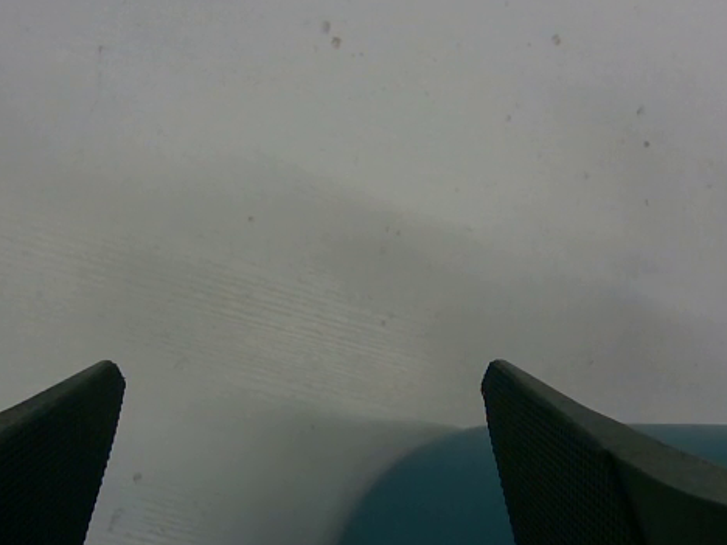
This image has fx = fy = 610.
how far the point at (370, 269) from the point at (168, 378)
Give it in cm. 13.6 cm
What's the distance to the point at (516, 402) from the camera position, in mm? 126 mm
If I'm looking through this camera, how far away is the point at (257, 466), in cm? 32.7 cm
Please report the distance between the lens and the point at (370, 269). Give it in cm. 37.4 cm
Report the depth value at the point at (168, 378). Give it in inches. 12.4 in
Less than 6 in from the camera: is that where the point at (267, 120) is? nope
